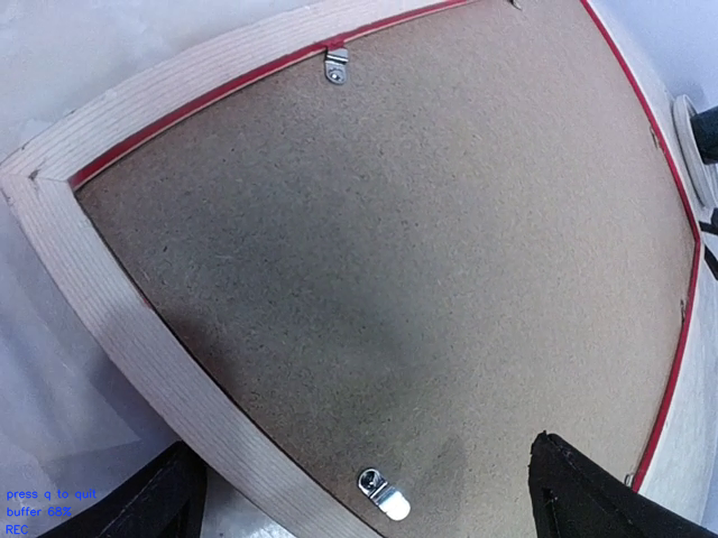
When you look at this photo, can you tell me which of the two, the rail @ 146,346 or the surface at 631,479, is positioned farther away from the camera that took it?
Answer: The surface at 631,479.
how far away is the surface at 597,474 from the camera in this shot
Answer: ~67 mm.
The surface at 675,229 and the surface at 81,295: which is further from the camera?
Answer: The surface at 675,229.
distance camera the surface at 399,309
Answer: ~127 mm.
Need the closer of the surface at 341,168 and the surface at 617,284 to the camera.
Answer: The surface at 341,168.
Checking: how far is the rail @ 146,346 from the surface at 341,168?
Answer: ~79 mm.
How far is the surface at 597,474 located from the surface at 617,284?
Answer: ~177 mm.
